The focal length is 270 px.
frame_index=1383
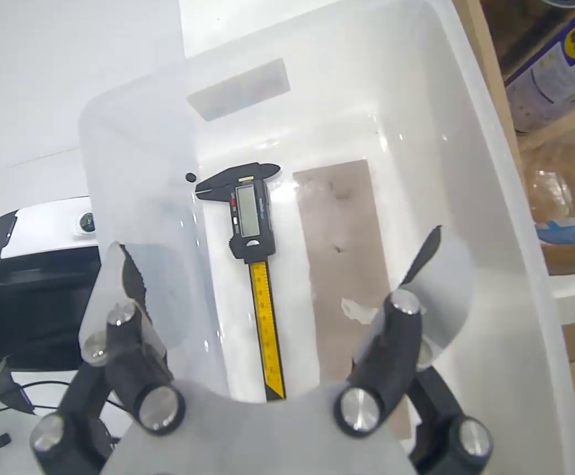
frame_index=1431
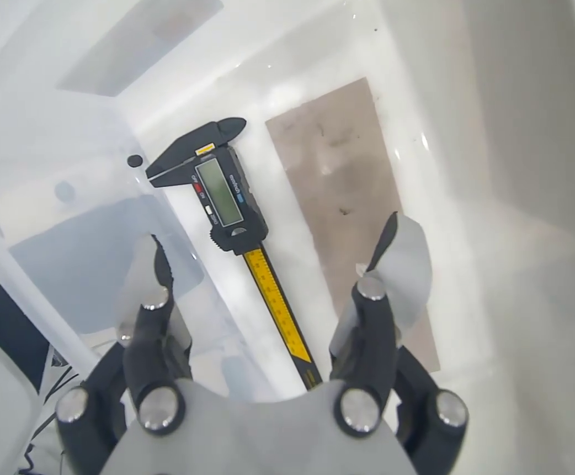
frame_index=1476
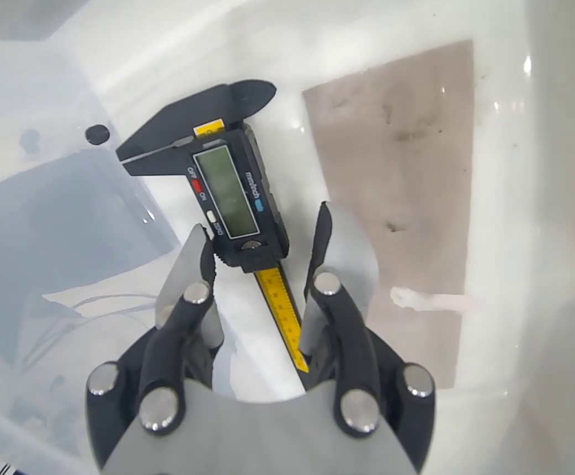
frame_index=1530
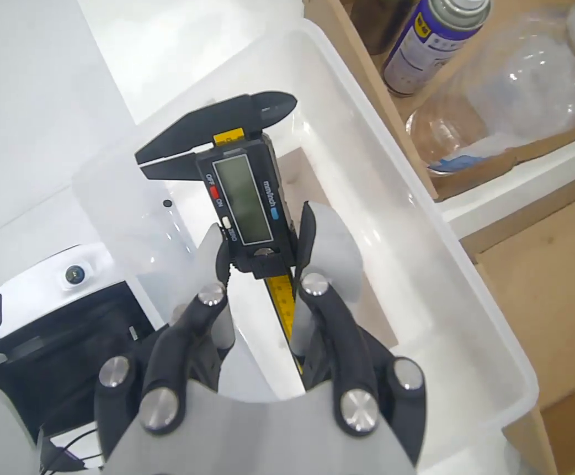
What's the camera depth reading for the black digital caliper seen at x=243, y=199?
10.4 centimetres
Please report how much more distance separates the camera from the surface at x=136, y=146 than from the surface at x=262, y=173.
7.2 centimetres
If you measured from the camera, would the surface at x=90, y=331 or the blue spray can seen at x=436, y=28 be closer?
the blue spray can seen at x=436, y=28
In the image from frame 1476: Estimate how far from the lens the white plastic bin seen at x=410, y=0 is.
8.0 centimetres
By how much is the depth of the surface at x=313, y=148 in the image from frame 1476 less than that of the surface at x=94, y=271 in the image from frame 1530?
52.8 centimetres
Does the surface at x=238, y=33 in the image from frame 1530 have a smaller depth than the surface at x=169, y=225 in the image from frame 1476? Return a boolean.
false
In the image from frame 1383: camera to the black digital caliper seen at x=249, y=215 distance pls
20.3 centimetres
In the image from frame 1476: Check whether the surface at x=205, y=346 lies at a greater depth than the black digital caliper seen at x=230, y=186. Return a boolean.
false
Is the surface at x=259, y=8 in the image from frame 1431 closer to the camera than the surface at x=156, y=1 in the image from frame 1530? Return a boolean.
true
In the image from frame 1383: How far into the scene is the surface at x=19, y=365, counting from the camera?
58.0 centimetres
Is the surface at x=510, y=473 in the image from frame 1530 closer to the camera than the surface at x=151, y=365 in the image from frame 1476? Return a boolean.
false
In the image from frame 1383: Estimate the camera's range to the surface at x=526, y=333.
12.3 centimetres
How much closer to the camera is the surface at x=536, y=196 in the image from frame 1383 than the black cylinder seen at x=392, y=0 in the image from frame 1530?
3.0 centimetres
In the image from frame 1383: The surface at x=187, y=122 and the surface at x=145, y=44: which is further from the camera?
the surface at x=145, y=44
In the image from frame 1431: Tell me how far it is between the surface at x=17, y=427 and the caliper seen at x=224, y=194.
42.0 centimetres
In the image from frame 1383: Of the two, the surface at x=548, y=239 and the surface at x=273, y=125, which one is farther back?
the surface at x=273, y=125
